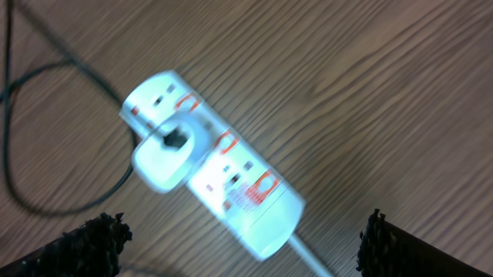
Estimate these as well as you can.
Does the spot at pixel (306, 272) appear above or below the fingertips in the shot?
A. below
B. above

A.

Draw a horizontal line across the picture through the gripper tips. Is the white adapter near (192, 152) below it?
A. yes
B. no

B.

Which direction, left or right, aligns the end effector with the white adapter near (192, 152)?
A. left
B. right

A.

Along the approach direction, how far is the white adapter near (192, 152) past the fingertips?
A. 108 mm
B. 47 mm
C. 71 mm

A.

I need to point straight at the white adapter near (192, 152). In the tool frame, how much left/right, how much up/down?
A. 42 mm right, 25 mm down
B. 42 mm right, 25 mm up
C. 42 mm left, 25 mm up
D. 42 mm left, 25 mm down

D.

